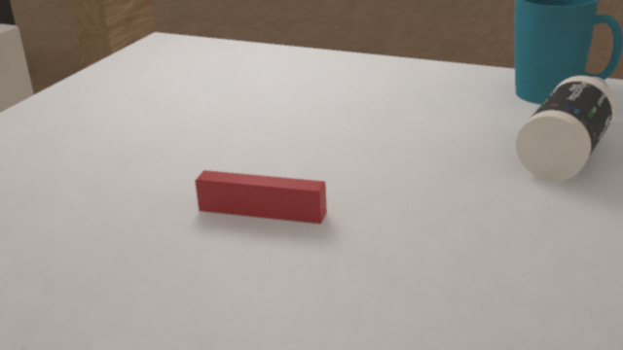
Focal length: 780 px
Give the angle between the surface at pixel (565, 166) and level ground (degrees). 90
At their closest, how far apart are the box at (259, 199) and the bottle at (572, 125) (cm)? 19.4
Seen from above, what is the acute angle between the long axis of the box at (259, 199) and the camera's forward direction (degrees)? 73
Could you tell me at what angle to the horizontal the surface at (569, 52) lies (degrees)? 86
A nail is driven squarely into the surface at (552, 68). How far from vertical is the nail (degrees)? 85
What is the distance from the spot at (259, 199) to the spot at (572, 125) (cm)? 29.3
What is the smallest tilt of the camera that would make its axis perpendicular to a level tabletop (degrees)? 62
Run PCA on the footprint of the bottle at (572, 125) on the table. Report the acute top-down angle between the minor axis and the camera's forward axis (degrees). 58
